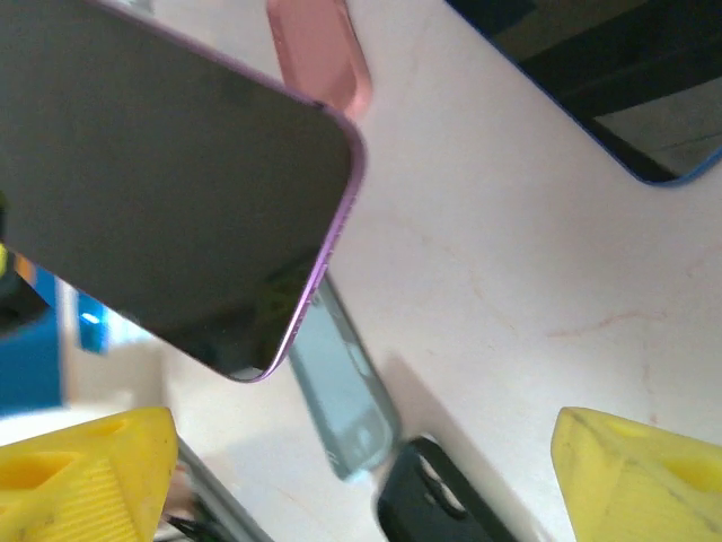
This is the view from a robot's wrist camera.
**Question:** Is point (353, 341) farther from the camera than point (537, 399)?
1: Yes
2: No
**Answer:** 1

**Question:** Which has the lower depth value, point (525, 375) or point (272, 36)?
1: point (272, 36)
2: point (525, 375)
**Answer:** 2

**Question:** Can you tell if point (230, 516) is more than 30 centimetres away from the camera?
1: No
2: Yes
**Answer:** 2

